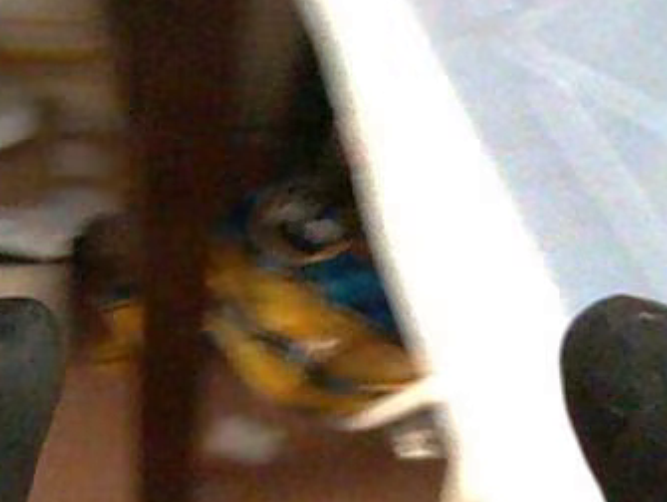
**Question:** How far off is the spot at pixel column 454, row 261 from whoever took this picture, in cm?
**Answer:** About 17.6 cm

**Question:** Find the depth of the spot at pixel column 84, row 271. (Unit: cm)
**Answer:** About 86.7 cm

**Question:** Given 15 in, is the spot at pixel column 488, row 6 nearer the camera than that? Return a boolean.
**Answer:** True

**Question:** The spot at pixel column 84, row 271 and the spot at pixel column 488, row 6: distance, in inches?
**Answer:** About 27.7 in

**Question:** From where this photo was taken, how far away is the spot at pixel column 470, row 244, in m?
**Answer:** About 0.173 m

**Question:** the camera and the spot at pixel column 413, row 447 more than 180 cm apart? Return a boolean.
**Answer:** False

